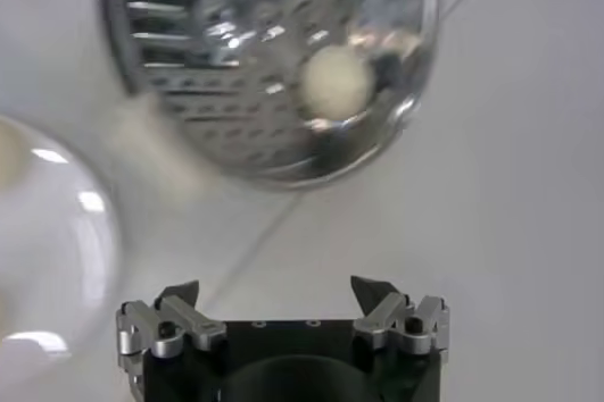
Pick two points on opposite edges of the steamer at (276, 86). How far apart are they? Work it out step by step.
True size: about 26.7 cm
Edges: (126, 86), (423, 86)
Size in the image = 423 - 126 = 297 px
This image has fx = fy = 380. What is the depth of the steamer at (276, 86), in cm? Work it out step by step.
Distance = focal length * true size / size in the image = 380 * 26.7 / 297 = 34.2 cm
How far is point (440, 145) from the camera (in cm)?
55.7
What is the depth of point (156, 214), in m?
0.488
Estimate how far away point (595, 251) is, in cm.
56.8
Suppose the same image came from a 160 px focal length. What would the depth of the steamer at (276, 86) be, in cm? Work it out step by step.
Distance = focal length * true size / size in the image = 160 * 26.7 / 297 = 14.4 cm
